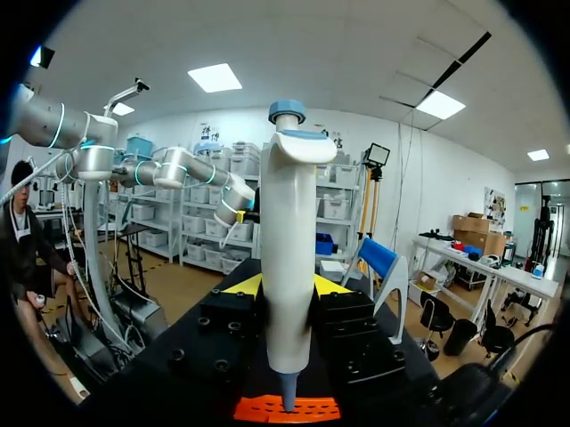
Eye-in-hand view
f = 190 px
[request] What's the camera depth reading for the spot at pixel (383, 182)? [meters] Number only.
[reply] 2.59
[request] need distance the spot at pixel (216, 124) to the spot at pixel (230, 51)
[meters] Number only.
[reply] 1.58
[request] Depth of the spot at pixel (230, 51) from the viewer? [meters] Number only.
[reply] 1.40
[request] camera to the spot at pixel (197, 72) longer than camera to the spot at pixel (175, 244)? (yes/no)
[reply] No.
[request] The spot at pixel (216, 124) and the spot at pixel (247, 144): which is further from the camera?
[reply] spot at pixel (216, 124)
